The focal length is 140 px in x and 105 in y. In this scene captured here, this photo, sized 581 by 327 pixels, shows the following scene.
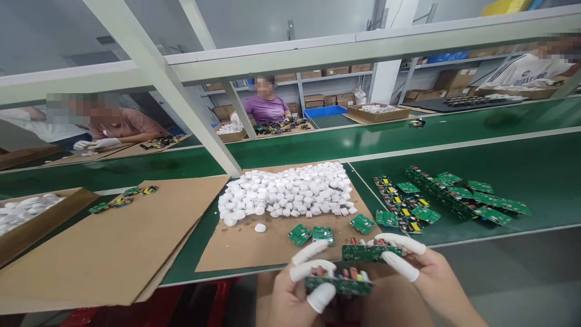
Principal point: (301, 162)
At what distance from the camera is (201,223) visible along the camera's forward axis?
14.87 inches

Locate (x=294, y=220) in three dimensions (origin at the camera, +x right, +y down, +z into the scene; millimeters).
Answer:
(-18, 189, 347)

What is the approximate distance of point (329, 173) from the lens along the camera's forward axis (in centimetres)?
39.8

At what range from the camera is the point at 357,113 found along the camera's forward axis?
1.036m

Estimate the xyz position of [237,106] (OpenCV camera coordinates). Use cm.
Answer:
(-33.6, -38.4, 74.2)

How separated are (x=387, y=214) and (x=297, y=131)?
762mm

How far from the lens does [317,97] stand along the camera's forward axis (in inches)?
119.05

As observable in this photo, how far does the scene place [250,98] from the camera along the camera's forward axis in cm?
119.8

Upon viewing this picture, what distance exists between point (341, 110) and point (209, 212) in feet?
6.350

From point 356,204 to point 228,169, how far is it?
1.424ft

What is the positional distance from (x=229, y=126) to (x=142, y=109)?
266.59 inches

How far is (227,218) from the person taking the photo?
0.344 metres

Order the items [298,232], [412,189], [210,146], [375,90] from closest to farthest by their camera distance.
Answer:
[298,232], [412,189], [210,146], [375,90]

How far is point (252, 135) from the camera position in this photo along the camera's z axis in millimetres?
867

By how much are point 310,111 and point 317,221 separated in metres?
2.004

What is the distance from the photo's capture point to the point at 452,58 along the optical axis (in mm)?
2283

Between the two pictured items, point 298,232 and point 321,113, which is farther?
point 321,113

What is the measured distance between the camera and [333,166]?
480 millimetres

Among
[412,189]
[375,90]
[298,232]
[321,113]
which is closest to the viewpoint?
[298,232]

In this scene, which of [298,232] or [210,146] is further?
[210,146]

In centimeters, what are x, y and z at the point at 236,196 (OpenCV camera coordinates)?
(-16.0, 11.2, 35.0)

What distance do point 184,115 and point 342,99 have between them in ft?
11.183

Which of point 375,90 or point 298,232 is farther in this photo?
point 375,90
